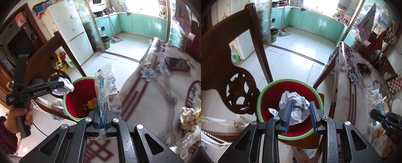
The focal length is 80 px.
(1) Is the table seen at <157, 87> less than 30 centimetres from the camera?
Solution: Yep.
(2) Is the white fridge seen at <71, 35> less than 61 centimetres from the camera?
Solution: Nope.
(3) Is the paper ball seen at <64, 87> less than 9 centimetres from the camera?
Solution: Nope.
